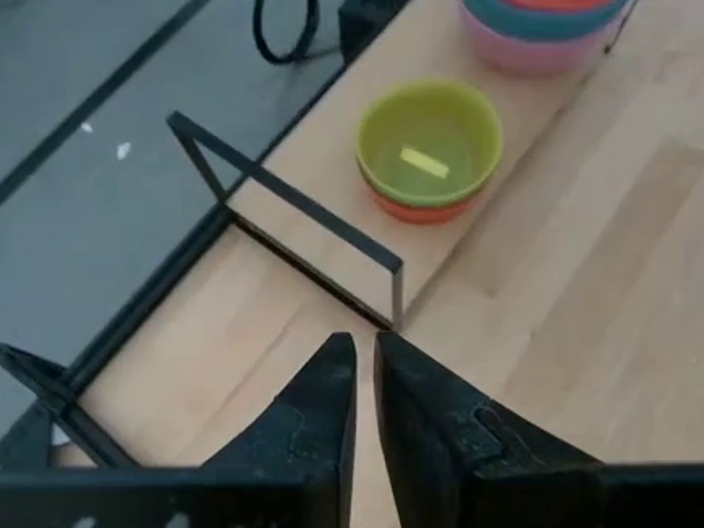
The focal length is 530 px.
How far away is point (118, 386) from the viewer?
0.474m

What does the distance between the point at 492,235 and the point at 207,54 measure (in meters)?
1.512

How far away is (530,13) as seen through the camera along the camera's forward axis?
0.425m

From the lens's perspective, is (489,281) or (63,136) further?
(63,136)

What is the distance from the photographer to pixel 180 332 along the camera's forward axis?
0.491 meters

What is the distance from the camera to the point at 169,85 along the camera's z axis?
1681 millimetres

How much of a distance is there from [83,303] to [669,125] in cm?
140.0

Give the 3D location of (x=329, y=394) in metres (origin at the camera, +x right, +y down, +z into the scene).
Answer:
(-0.003, 0.018, 0.074)

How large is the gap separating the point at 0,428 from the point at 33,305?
1.096 feet

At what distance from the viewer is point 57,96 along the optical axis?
1695 mm

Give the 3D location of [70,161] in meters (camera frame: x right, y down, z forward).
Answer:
(-0.889, -0.324, 1.598)

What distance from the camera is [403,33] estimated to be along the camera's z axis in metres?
0.561

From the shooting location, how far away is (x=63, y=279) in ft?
4.741

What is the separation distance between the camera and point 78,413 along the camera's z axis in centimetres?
45.2

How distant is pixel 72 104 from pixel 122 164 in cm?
32.6

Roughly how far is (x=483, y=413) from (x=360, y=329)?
417mm

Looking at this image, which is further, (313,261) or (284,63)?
(284,63)

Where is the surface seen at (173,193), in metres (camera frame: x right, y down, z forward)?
(-0.529, -0.208, 1.526)

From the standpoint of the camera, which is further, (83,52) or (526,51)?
(83,52)

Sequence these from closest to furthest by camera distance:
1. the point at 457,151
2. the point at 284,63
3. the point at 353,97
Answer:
the point at 457,151, the point at 353,97, the point at 284,63

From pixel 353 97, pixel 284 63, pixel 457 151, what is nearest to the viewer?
pixel 457 151

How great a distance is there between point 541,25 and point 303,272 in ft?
0.968

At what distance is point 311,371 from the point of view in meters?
0.082
